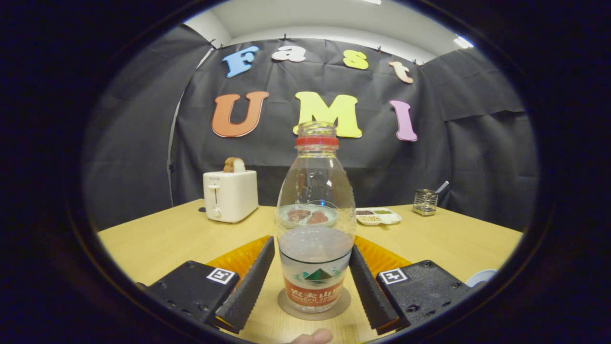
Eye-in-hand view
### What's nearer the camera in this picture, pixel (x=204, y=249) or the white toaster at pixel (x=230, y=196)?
The nearer one is pixel (x=204, y=249).

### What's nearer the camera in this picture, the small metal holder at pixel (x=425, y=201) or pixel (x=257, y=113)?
The nearer one is the small metal holder at pixel (x=425, y=201).

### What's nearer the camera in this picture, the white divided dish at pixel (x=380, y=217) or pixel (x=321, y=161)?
The nearer one is pixel (x=321, y=161).

